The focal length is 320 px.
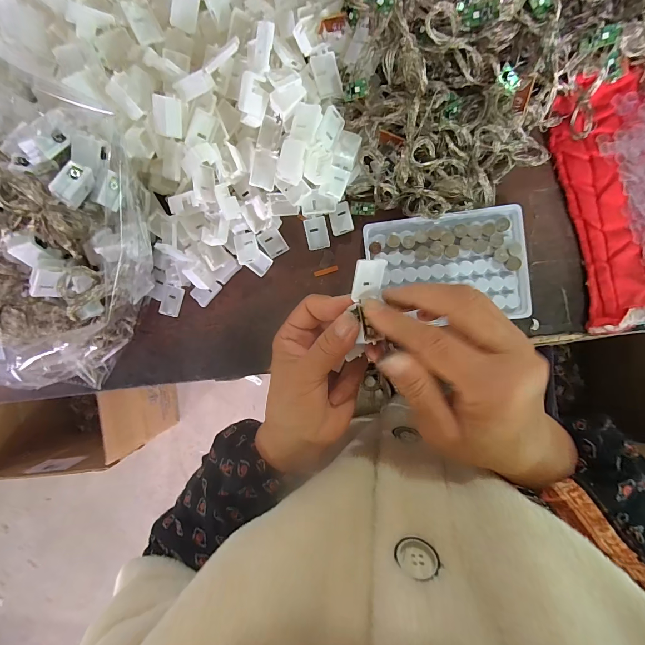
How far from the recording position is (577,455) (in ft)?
0.684

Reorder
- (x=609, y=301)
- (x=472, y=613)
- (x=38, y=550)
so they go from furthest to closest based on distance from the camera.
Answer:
1. (x=38, y=550)
2. (x=609, y=301)
3. (x=472, y=613)

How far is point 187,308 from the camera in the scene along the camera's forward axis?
1.008 feet

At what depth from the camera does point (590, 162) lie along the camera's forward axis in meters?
0.264

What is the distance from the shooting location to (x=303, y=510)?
215 millimetres

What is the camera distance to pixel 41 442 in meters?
1.050

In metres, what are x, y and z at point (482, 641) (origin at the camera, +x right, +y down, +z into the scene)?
(0.072, 0.143, 0.144)

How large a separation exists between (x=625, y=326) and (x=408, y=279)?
0.180m

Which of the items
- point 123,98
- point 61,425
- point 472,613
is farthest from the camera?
point 61,425

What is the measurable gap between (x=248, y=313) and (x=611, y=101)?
35.4cm

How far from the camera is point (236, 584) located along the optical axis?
0.574 ft

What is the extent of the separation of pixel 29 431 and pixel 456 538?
1.314 m

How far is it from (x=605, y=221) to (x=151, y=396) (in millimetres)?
1051

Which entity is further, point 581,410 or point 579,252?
point 581,410

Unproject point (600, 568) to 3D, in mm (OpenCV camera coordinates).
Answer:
(143, 127, 166)

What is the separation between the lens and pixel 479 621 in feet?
0.494

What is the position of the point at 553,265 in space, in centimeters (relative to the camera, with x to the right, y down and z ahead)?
(19.9, -4.9, 27.7)

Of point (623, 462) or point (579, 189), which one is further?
point (579, 189)

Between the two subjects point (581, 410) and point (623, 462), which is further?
point (581, 410)

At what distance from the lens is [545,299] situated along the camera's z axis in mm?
278

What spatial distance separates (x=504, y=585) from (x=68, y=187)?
1.131ft

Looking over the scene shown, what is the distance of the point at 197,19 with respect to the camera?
0.234m

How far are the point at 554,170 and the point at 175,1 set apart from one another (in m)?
0.317
